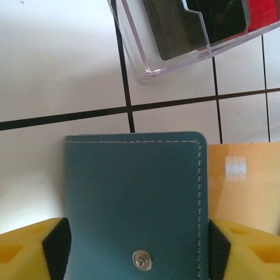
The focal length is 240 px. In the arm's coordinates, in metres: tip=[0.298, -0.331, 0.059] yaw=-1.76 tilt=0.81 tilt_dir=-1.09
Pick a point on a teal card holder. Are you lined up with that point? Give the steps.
Teal card holder: pixel (135, 190)
Spot straight below the gripper: (136, 229)
Gap right in the image ~ -0.001 m
Gap up in the image ~ 0.015 m
Image right, in the arm's axes = (cos(yaw), sin(yaw)) = (cos(-1.76), sin(-1.76)) = (-0.188, -0.982)
Image up, in the arm's axes = (-sin(yaw), cos(yaw)) = (0.982, -0.188)
Move = gap right * image right + gap up * image up = -0.001 * (-0.188, -0.982) + 0.015 * (0.982, -0.188) = (0.015, -0.002) m
New position = tip + move = (0.298, -0.331) + (0.015, -0.002) = (0.313, -0.333) m
Length of the move = sqrt(0.015**2 + (-0.002)**2) = 0.015 m
Lined up (within 0.02 m)? 0.015 < 0.02, so yes
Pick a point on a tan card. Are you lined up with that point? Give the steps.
Tan card: pixel (253, 184)
Spot straight below the gripper: (136, 229)
Gap right in the image ~ 0.037 m
Gap up in the image ~ 0.017 m
Image right, in the arm's axes = (cos(yaw), sin(yaw)) = (cos(-1.76), sin(-1.76)) = (-0.188, -0.982)
Image up, in the arm's axes = (-sin(yaw), cos(yaw)) = (0.982, -0.188)
Move = gap right * image right + gap up * image up = 0.037 * (-0.188, -0.982) + 0.017 * (0.982, -0.188) = (0.010, -0.040) m
New position = tip + move = (0.298, -0.331) + (0.010, -0.040) = (0.308, -0.371) m
Length of the move = sqrt(0.010**2 + (-0.040)**2) = 0.041 m
Lined up (within 0.02 m)? 0.041 >= 0.02, so no
